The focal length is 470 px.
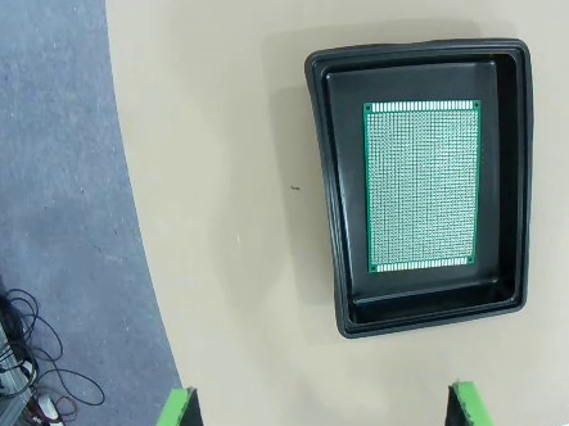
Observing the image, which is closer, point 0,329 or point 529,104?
point 529,104

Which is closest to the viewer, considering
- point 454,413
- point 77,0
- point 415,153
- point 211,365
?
point 454,413

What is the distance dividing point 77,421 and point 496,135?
69.84 inches

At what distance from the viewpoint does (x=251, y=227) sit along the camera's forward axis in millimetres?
320

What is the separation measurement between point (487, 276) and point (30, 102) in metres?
1.26

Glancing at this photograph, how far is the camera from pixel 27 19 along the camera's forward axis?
3.536ft

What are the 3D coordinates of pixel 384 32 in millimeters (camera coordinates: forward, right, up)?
(275, 61, 116)

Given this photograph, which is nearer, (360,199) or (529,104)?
(529,104)

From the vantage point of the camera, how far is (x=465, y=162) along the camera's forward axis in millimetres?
298

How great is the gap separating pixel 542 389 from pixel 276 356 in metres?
0.25

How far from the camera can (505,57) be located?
0.26 meters

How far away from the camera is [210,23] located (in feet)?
0.91

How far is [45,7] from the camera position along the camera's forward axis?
1.07 meters

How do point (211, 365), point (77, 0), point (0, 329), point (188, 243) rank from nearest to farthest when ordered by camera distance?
point (188, 243) < point (211, 365) < point (77, 0) < point (0, 329)

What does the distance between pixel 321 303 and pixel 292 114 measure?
139 mm

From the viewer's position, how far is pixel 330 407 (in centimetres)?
37.1

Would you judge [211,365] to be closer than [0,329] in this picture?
Yes

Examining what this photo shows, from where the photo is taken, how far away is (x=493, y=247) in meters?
0.32

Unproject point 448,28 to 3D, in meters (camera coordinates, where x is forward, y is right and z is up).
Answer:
(0.272, 0.104, 0.122)

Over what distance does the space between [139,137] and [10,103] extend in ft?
3.73

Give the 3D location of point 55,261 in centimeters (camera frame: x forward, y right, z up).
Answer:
(131.4, -71.2, -13.5)

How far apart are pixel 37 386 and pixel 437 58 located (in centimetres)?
175.3

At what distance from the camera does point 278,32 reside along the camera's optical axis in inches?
10.92
